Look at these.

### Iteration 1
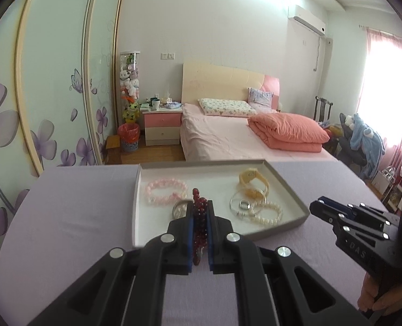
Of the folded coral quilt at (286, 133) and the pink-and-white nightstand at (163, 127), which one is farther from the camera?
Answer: the pink-and-white nightstand
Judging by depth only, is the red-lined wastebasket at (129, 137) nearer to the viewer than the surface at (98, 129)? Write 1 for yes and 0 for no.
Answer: 0
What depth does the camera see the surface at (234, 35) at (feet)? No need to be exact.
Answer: around 6 ft

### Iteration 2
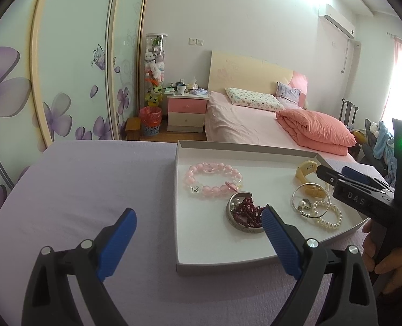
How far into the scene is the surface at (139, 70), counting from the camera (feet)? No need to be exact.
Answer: around 6 ft
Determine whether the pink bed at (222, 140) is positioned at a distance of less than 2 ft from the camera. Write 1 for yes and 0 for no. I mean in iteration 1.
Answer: 0

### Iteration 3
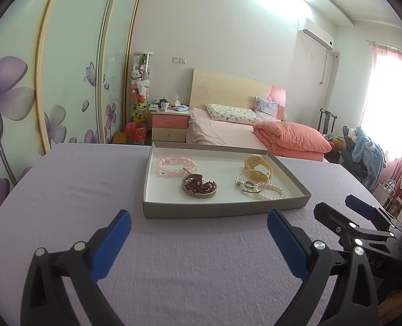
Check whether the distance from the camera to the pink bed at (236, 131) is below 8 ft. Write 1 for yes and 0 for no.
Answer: 1
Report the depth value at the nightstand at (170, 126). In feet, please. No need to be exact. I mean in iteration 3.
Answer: around 6 ft

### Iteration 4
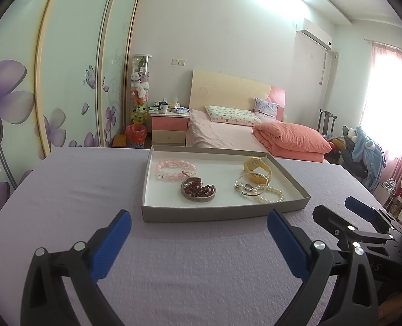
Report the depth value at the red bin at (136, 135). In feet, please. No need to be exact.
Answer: around 6 ft
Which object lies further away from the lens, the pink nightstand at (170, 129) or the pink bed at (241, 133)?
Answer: the pink nightstand
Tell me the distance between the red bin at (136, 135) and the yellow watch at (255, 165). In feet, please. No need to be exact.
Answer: around 5 ft
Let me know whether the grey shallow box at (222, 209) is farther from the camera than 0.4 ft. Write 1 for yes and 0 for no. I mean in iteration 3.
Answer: 1
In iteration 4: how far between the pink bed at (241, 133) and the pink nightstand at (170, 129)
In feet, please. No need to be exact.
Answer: around 3 ft
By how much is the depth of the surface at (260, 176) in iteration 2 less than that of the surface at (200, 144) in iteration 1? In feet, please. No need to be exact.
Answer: 3 ft
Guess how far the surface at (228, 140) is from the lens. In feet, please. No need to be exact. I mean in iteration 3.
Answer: around 5 ft
